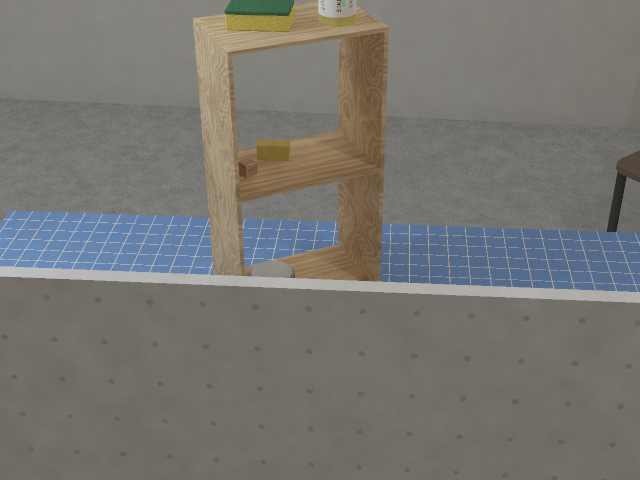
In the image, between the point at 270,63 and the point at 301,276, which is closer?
the point at 301,276

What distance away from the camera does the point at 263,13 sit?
1447mm

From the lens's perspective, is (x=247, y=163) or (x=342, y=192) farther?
(x=342, y=192)

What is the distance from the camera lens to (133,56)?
13.439 feet

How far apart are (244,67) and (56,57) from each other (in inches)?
33.74

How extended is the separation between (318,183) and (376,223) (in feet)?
0.53

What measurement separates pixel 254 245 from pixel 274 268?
0.535 ft

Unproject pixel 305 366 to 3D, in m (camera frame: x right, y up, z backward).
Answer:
(-0.017, -0.145, -1.060)

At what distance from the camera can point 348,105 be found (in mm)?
1675

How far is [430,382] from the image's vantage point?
1058 millimetres

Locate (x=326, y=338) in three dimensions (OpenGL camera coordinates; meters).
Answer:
(0.007, -0.110, -1.037)

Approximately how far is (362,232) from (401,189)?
179.3 centimetres

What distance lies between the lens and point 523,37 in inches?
150.60

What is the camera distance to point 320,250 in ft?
6.09

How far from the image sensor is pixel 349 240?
1.81m

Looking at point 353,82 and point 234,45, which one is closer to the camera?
point 234,45

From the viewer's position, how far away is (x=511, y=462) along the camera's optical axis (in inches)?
43.78
